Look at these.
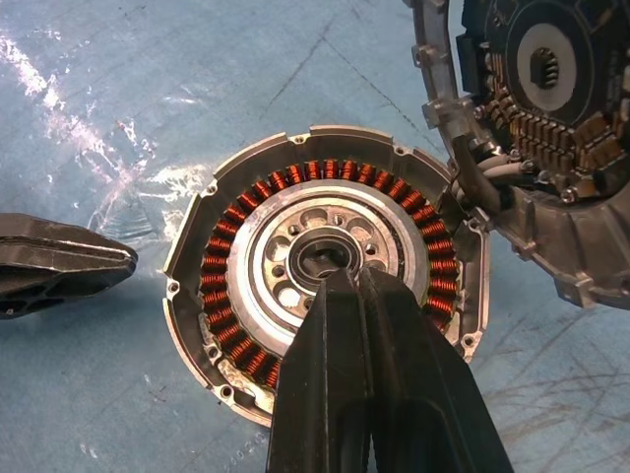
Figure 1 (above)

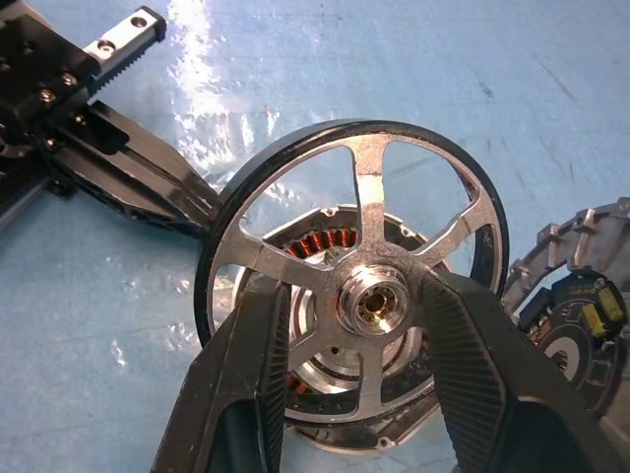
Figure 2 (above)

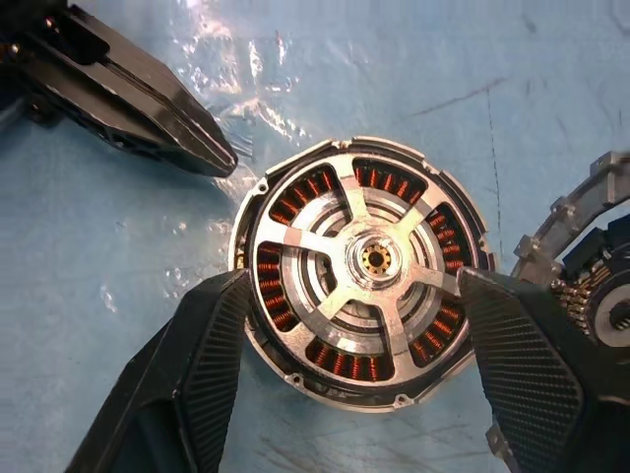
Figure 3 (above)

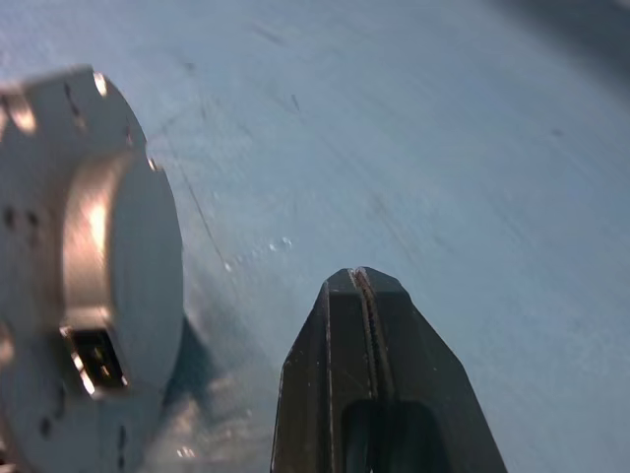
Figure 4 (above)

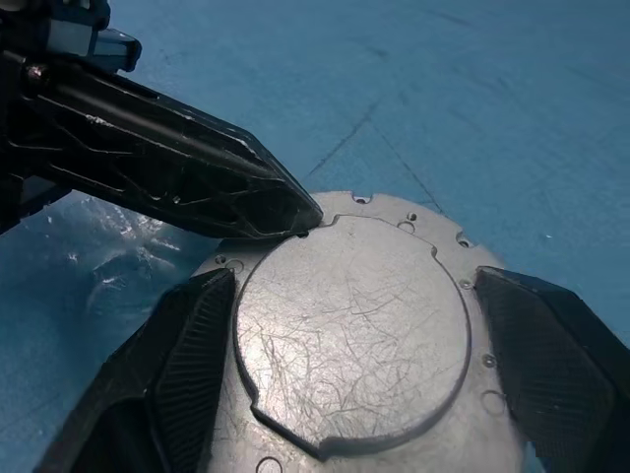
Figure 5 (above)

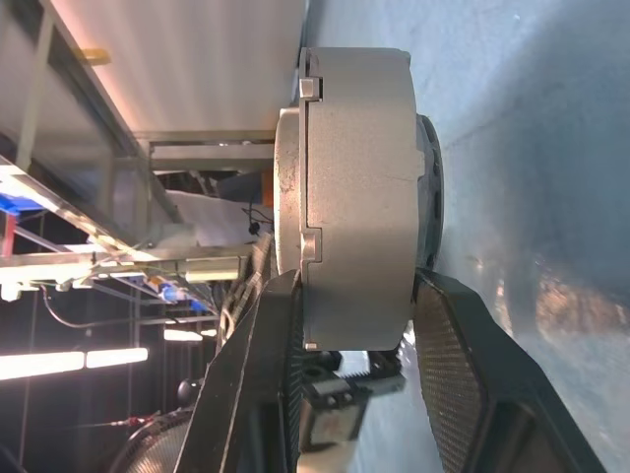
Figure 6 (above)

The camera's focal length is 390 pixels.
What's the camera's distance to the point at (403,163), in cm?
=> About 8.8 centimeters.
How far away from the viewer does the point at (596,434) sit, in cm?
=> About 11.6 centimeters.
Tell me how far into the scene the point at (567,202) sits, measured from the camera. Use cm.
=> About 12.2 centimeters.
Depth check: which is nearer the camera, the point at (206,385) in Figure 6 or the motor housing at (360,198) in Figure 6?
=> The point at (206,385) in Figure 6.
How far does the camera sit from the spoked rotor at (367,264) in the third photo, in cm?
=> About 12.9 centimeters.
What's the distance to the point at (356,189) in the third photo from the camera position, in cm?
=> About 12.9 centimeters.
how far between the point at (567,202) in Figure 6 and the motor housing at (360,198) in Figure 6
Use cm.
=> About 7.9 centimeters.
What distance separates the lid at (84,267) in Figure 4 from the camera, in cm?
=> About 7.6 centimeters.
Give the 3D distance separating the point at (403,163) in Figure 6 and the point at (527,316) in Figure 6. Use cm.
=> About 9.2 centimeters.
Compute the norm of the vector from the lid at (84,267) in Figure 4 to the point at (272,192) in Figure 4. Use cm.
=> About 15.1 centimeters.
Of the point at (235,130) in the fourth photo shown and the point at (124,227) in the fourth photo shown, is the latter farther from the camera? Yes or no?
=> No.
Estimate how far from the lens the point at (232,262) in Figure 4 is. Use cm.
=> About 19.7 centimeters.
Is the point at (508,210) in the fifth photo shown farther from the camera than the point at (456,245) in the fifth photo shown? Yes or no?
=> Yes.
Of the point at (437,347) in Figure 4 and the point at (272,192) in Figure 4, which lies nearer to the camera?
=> The point at (437,347) in Figure 4.
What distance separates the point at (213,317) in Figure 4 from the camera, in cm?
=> About 18.1 centimeters.
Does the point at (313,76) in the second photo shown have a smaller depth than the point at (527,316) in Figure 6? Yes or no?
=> No.
